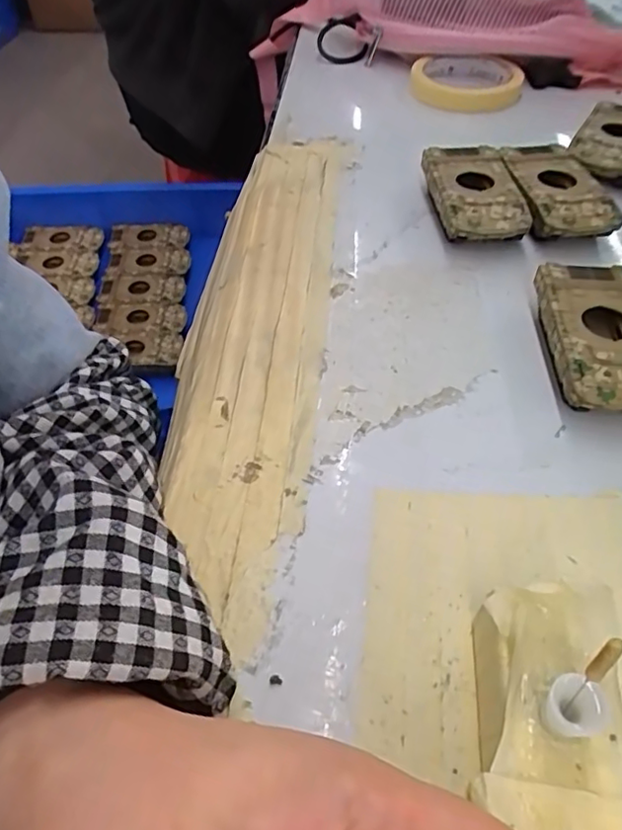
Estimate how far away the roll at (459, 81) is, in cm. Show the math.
Endpoints: (410, 83), (523, 84)
Physical span ≈ 9.9 cm
Span in the image = √((523 - 410)² + (84 - 83)²) = 113 px
Focal length ≈ 580 px
Distance = focal length × physical span / span in the image = 580 × 9.9 / 113 = 50.8 cm
